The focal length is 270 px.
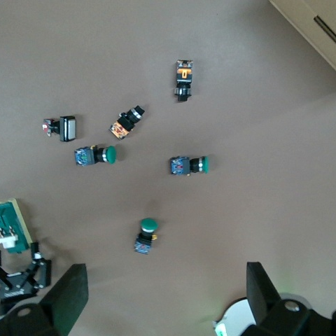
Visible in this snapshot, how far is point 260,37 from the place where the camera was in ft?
1.70

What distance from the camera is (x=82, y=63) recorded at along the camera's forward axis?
1.800 feet

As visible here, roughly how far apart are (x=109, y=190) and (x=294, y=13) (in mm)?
508

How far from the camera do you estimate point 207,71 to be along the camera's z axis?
1.773 feet

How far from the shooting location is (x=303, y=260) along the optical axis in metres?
0.65

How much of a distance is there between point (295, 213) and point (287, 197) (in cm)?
4.6

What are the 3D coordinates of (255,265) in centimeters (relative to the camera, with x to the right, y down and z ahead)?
(4.6, 5.2, 14.1)

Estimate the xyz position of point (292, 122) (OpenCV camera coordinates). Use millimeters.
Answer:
(266, -96, 559)

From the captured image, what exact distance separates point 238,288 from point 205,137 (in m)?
0.40

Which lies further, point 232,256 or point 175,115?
point 232,256

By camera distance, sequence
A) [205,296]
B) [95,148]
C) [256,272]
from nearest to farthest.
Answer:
[256,272]
[95,148]
[205,296]

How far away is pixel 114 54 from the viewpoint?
21.28 inches

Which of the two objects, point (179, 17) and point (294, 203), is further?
point (294, 203)

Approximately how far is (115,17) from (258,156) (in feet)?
1.32

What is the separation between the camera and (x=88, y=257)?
671 mm

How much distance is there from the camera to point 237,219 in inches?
24.64

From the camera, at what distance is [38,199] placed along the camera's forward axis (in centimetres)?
63.4
